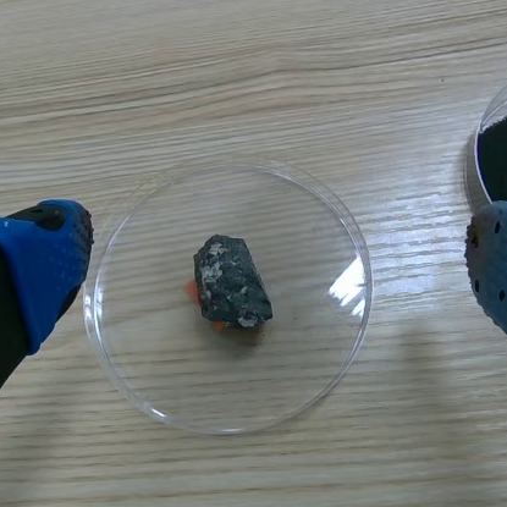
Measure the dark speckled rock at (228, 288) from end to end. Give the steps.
Actual size ≈ 2.9 cm
Opposite edges: (208, 239), (244, 327)
Size in pixels = √((244 - 208)² + (327 - 239)²) = 95 px
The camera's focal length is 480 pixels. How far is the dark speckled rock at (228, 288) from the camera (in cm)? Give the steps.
Depth = focal length · actual size / size in pixels = 480 · 2.9 / 95 = 14.7 cm
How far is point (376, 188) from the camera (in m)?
0.17
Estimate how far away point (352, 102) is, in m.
0.19
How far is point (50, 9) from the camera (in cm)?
23.9
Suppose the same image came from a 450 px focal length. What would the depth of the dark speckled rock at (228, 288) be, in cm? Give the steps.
Depth = focal length · actual size / size in pixels = 450 · 2.9 / 95 = 13.7 cm
